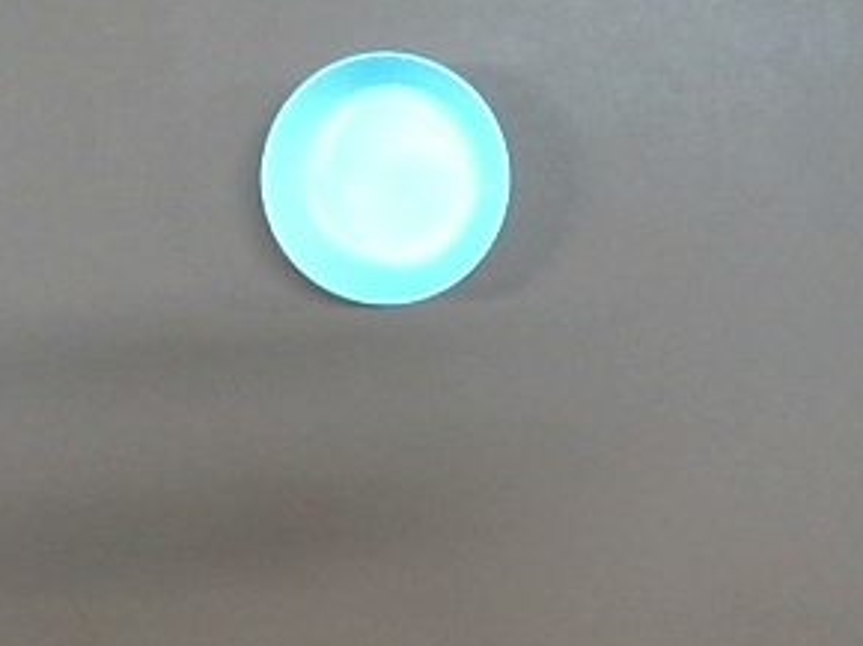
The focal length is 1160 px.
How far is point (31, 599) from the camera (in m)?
0.649
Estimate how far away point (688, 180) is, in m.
0.583
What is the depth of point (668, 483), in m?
0.614
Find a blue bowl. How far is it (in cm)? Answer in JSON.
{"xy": [385, 180], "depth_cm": 58.6}
